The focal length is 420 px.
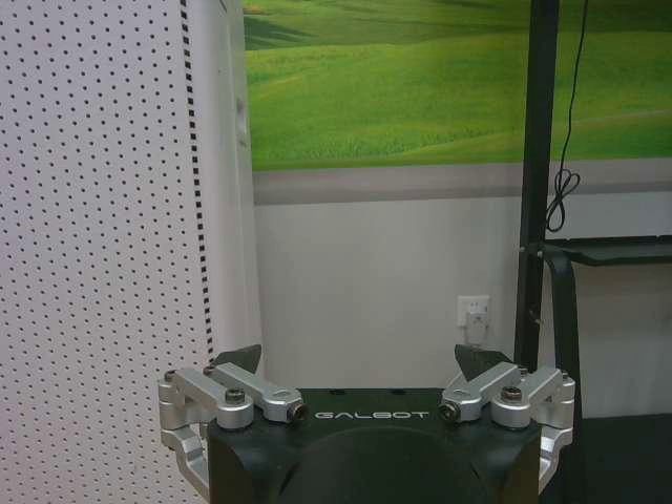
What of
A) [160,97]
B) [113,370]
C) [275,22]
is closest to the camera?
[160,97]

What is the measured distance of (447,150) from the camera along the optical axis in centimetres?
103.5

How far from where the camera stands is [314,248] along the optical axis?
1.070 m

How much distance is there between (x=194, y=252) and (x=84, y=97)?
226 millimetres

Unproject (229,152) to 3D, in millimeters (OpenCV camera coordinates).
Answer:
(-152, -147, 580)

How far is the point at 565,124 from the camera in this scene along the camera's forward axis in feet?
3.367

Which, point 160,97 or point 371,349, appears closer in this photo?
point 160,97

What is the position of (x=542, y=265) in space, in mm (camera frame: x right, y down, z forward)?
(467, 18, 942)

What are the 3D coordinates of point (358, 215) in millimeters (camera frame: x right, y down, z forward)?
(53, -106, 1058)

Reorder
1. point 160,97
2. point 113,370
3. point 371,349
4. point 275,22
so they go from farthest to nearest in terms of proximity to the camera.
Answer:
point 371,349 → point 275,22 → point 113,370 → point 160,97

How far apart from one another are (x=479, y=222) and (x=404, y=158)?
25.5 cm

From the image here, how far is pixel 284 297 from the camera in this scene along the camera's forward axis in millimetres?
1092

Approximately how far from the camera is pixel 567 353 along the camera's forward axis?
824 millimetres

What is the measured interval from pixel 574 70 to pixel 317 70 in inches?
24.65

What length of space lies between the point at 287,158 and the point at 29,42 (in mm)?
595

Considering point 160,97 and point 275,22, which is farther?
point 275,22

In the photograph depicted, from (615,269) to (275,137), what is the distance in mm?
955

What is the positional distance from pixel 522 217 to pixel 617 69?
45.6 centimetres

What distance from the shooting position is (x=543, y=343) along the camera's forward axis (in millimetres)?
1126

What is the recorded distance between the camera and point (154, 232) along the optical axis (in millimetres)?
525

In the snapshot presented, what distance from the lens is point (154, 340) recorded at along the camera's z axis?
0.549 meters

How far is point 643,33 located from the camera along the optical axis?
994 mm

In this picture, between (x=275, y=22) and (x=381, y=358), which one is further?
(x=381, y=358)
